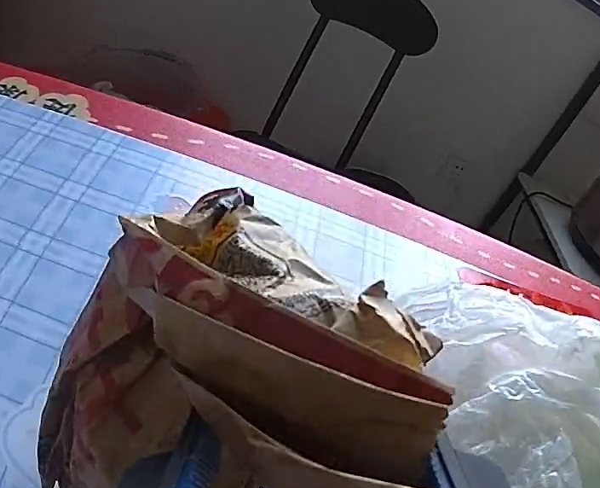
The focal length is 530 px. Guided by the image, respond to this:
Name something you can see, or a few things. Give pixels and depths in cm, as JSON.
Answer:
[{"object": "crumpled brown paper bag", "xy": [303, 370], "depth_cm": 8.9}]

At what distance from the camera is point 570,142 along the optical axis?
127.5 cm

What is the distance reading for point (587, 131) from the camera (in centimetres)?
124.5

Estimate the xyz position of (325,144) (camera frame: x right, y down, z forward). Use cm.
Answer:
(6.2, -25.0, 130.6)

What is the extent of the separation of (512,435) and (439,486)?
0.123 m

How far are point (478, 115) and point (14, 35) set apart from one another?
1.137 meters

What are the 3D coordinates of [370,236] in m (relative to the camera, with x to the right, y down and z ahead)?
(0.051, -0.006, 0.384)

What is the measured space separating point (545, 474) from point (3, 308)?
263 millimetres

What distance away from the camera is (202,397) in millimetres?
95

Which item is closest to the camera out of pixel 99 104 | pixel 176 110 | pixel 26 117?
pixel 26 117

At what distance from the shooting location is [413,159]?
1.340m

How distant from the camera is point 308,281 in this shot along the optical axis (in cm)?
11.6

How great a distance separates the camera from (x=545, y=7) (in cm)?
102.1

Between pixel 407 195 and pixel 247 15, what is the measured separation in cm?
59.6

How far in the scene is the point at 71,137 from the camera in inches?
13.58

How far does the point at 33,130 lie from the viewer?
0.337 m

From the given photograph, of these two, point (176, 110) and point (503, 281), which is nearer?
point (503, 281)

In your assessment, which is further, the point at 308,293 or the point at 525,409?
the point at 525,409
